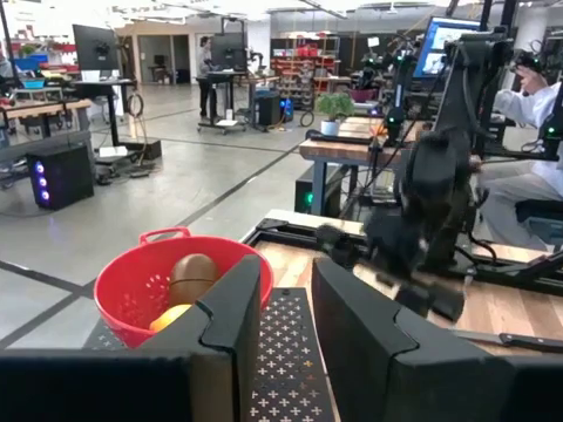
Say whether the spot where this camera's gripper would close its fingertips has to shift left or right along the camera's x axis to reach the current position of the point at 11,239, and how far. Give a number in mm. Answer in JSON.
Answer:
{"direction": "left", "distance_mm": 2070}

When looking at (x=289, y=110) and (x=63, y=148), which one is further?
(x=289, y=110)

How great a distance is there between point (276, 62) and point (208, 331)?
6471mm

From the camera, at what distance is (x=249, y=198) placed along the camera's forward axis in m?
3.64

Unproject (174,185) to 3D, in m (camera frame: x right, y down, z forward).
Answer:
(-1.135, -0.265, 3.934)

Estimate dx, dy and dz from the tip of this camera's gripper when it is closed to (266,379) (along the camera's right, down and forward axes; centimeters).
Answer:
(-1.4, 12.1, 20.5)

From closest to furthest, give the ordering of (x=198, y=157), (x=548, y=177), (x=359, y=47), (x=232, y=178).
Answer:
1. (x=548, y=177)
2. (x=232, y=178)
3. (x=198, y=157)
4. (x=359, y=47)

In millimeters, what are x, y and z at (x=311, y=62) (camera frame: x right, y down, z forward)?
(457, -2327, 6016)

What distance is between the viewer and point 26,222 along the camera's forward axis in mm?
3042

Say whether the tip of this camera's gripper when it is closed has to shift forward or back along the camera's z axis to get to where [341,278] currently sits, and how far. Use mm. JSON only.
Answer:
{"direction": "back", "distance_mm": 21}

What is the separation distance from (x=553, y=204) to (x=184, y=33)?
5.81 m

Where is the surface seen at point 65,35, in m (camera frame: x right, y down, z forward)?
(-3.078, -2.496, 5.158)

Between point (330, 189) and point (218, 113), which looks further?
point (218, 113)

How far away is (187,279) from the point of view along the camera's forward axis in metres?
0.35

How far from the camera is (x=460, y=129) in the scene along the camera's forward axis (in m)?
0.53

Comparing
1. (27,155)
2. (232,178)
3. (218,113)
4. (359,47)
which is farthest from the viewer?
(218,113)

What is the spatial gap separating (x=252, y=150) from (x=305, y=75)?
5.539 feet

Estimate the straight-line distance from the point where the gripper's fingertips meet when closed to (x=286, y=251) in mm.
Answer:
713

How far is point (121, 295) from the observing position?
334mm

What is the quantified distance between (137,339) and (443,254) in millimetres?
630

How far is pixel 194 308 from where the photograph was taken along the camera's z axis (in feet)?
0.23

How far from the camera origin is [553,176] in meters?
1.95

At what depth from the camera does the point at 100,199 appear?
3.55m

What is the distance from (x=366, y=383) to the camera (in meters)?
0.07

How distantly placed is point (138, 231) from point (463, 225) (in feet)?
8.71

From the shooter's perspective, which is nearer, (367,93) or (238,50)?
(367,93)

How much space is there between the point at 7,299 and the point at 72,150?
170.6 cm
